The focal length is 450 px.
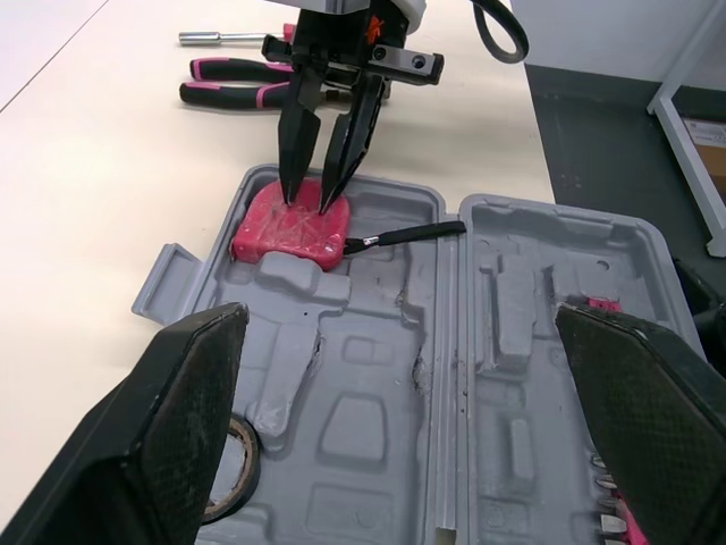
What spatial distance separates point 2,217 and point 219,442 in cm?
26.8

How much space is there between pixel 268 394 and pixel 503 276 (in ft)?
0.44

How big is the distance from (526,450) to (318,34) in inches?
8.53

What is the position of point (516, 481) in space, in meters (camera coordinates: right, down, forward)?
(0.064, 0.088, 0.186)

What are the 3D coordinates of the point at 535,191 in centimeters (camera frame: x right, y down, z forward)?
(11.5, -5.5, 29.7)

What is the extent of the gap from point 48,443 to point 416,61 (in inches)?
9.24

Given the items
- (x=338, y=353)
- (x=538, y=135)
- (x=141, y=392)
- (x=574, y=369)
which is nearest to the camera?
(x=141, y=392)

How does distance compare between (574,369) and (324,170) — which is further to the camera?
(324,170)

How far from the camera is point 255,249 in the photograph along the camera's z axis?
0.769 feet

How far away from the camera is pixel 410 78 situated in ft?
0.68

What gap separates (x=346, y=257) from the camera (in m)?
0.25

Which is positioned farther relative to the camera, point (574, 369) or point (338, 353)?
point (338, 353)

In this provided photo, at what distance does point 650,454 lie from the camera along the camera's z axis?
0.226 feet

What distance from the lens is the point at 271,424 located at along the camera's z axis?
0.19 metres

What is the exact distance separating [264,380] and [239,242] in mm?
76

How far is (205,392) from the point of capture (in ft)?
0.24

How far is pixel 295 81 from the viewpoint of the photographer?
0.748 ft

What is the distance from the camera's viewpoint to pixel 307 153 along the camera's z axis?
24.5 centimetres

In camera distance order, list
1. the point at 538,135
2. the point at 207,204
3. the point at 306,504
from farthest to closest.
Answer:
the point at 538,135 → the point at 207,204 → the point at 306,504

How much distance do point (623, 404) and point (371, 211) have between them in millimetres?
205

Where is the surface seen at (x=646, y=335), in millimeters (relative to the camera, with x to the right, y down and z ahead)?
(47, 10, 74)

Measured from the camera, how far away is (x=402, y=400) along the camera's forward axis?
0.662ft

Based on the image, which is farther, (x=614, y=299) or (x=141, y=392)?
(x=614, y=299)
